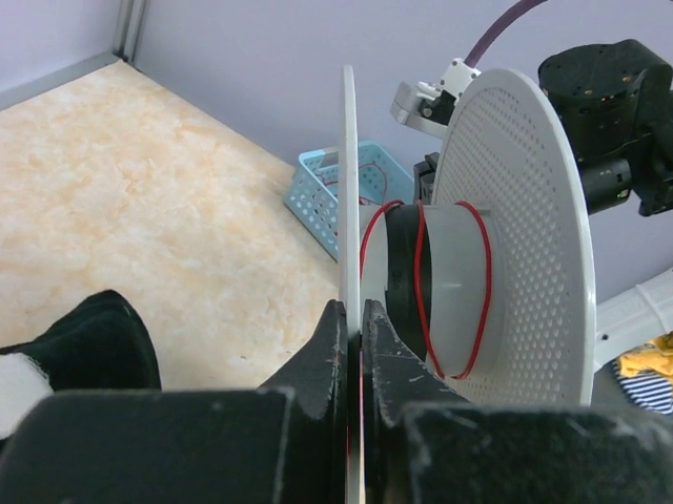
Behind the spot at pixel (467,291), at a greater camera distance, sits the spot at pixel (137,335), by 181 mm.
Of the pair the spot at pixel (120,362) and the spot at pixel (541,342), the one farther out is the spot at pixel (120,362).
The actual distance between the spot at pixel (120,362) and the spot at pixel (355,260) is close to 244 mm.
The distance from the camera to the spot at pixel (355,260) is 124 mm.
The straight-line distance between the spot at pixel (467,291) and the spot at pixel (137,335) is 278 mm.
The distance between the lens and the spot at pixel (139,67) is 823 mm.
